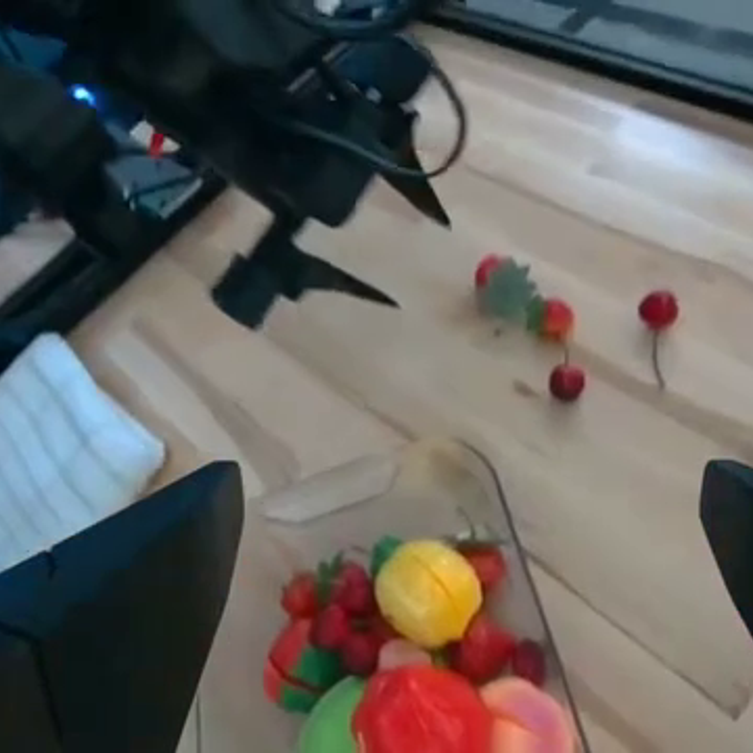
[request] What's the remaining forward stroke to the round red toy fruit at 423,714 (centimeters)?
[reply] 12.6
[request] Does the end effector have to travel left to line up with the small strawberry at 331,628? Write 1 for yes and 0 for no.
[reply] 1
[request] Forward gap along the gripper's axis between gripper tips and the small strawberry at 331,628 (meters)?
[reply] 0.191
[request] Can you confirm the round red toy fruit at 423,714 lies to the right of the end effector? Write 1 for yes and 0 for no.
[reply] 0
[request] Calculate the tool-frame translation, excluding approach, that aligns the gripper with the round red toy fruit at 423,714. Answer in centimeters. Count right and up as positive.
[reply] -1.3, -18.5
